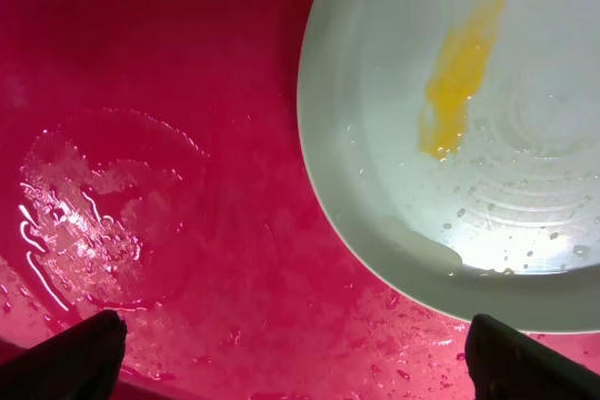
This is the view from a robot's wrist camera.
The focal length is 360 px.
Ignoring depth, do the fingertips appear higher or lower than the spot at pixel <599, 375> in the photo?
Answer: higher
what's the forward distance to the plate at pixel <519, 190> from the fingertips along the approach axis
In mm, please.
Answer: 65
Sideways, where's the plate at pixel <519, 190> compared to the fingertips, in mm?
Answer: 93 to the right
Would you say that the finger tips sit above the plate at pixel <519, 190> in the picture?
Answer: no
